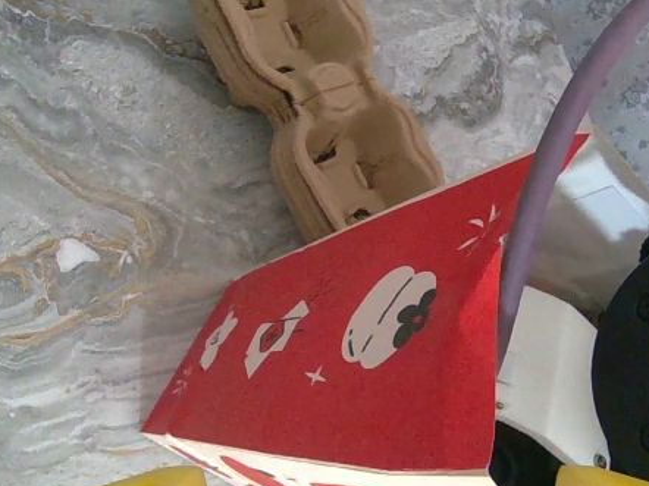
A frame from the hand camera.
Measured from the camera, pixel (336,485) is 0.17 meters away.
The estimated depth of pixel (82,162) from the camera is 0.35 meters.
The estimated depth of pixel (521,432) from the camera is 0.13 meters.
